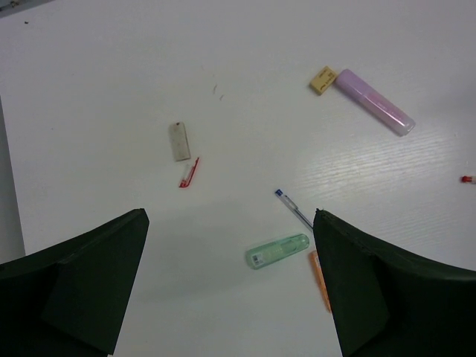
How far to the left or right of where the gripper is pointing is the lilac highlighter at [352, 85]? -> 160 millimeters right
Depth of the lilac highlighter at [352, 85] from the viewer? -> 392 millimeters
What is the fingertip distance to the blue pen at [288, 202]? -> 262 millimeters
